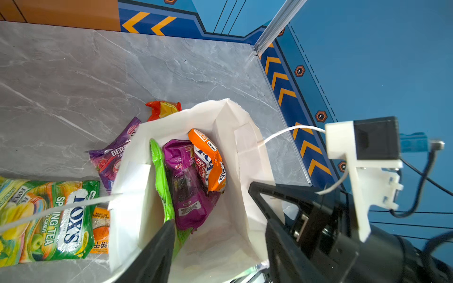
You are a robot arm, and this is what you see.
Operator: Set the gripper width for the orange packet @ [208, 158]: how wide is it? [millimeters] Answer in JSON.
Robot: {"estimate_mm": 44}
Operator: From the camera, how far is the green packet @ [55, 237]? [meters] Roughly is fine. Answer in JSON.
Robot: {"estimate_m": 0.28}
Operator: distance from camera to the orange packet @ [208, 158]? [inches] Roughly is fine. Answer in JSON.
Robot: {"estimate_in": 10}
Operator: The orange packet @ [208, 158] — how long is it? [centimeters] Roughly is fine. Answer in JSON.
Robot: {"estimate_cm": 9}
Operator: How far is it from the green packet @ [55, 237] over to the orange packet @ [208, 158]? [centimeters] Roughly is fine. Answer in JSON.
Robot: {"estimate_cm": 30}
